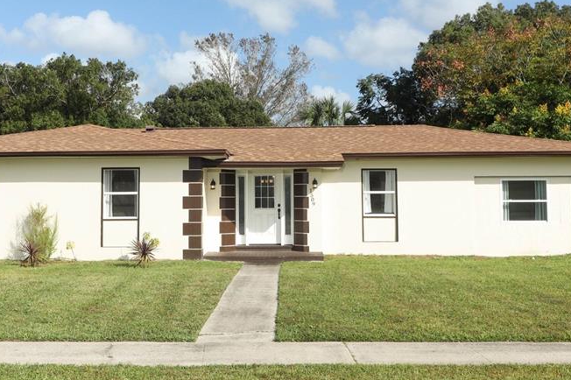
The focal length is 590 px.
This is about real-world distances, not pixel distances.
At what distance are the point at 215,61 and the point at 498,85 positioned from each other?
2505cm

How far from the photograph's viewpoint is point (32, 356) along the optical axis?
681 centimetres

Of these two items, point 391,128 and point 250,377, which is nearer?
point 250,377

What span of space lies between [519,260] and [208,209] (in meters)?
8.01

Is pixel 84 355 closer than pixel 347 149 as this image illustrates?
Yes

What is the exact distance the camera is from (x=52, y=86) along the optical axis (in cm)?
3448

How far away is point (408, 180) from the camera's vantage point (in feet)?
52.9

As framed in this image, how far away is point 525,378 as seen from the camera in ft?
19.7

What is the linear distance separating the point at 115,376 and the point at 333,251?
1047 cm

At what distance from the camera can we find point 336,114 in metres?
34.0

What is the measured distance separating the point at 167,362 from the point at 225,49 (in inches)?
1663

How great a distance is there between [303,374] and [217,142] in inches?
482

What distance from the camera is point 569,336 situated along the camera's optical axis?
301 inches

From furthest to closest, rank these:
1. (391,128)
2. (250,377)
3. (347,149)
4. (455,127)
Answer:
(455,127) → (391,128) → (347,149) → (250,377)

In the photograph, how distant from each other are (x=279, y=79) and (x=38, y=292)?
126ft

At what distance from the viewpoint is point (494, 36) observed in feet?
91.8

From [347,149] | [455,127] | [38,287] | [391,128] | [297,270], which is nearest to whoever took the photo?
[38,287]

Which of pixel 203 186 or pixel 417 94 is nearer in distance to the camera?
pixel 203 186

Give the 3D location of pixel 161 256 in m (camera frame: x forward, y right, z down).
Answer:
(14.65, -3.07, 1.64)

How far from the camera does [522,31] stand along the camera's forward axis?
89.9 ft

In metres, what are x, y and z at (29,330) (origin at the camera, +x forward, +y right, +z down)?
(7.84, -3.38, 1.85)

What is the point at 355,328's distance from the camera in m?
7.94

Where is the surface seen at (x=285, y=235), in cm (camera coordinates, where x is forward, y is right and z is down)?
(1616, -2, 124)
